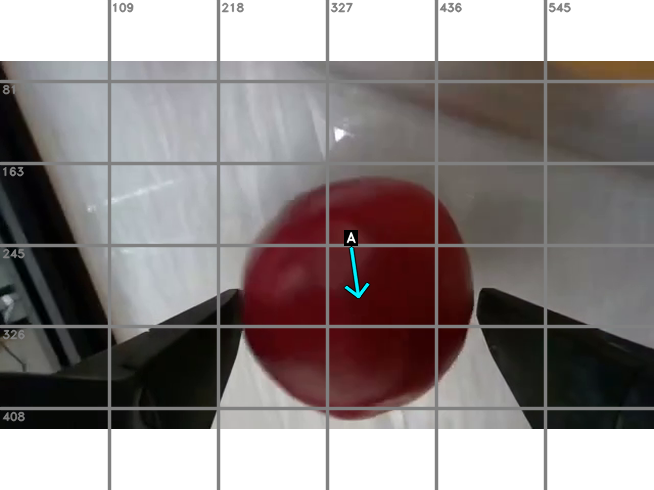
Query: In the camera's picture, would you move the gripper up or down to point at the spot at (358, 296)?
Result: up
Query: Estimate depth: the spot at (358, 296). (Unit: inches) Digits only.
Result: 3
